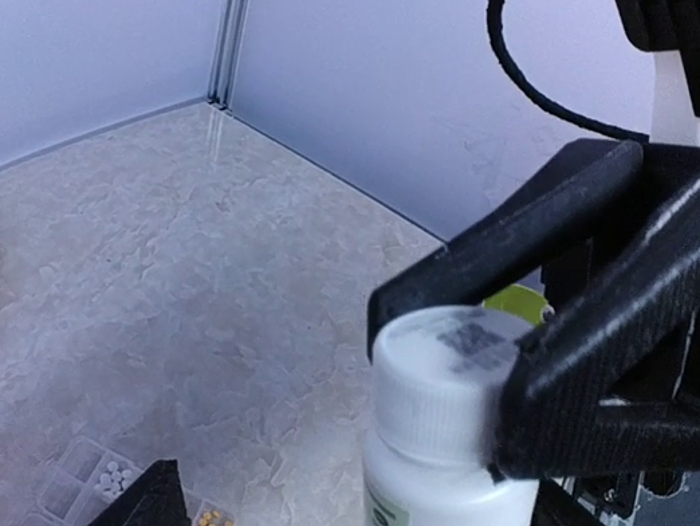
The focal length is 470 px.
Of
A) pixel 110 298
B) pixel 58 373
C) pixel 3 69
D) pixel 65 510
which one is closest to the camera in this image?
pixel 65 510

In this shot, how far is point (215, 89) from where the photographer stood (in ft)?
2.563

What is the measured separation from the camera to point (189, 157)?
60.0 cm

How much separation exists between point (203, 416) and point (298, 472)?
8.5 cm

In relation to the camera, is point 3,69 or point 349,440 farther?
point 3,69

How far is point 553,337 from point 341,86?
26.85 inches

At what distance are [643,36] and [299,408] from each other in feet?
1.145

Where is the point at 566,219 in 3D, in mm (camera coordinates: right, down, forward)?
(43, -8, 87)

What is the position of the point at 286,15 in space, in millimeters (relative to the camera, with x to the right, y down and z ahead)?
(-98, -387, 668)

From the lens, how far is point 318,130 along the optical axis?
734mm

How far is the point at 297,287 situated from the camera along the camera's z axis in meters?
0.476

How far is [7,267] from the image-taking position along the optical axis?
0.379 m

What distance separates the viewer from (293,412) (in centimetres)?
36.9

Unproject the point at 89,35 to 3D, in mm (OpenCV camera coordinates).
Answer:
(-345, -301, 512)

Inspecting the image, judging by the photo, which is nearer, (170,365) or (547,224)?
(547,224)

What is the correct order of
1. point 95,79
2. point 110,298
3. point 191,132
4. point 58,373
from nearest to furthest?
point 58,373
point 110,298
point 95,79
point 191,132

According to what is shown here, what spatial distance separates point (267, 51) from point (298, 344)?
1.710ft

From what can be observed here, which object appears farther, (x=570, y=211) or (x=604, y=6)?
(x=604, y=6)

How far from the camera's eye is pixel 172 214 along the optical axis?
0.508 metres

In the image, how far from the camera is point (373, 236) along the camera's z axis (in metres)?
0.577

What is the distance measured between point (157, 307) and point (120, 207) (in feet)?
0.518

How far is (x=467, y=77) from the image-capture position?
57.1cm

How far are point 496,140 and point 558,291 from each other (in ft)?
1.696
